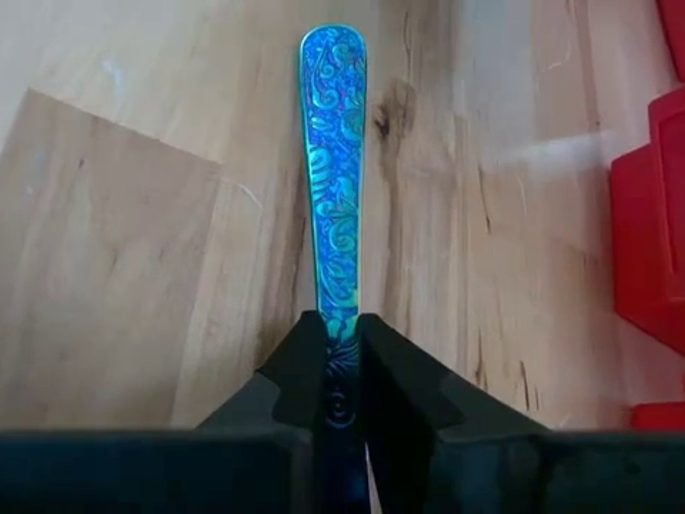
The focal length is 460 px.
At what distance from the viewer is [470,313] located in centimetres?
15.4

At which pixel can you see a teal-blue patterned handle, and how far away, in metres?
[334,170], 0.123 metres

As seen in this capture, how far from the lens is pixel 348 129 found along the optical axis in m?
0.129

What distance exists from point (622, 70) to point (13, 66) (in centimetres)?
31.3

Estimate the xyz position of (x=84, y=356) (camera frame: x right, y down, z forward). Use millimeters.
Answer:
(-49, 19, 84)

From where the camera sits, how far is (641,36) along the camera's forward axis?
322 mm

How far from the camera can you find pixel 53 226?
86 mm

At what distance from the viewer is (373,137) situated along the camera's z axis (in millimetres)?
147

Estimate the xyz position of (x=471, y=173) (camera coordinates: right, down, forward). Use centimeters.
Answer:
(4.6, -3.0, 17.3)

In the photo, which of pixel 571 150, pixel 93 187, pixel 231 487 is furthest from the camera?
pixel 571 150

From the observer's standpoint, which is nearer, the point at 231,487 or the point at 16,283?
the point at 231,487

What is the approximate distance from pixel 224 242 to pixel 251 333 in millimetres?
22

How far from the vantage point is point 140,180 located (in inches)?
3.88

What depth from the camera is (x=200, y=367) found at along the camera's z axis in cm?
9.7

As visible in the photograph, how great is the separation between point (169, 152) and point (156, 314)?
0.038 metres

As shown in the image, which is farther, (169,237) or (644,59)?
(644,59)

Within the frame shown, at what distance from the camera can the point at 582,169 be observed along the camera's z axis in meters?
0.225

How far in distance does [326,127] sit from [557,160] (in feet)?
0.430
